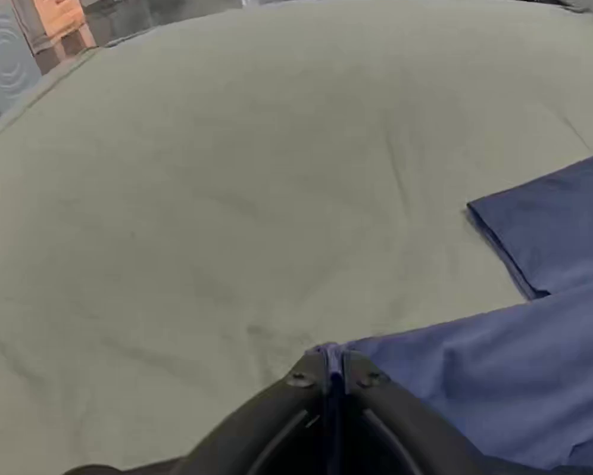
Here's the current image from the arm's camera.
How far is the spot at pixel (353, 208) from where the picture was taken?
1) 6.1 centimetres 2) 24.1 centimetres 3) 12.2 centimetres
2
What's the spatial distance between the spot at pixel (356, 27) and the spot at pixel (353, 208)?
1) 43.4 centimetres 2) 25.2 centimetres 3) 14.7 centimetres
1
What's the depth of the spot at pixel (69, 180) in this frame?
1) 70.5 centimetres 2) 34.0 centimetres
2
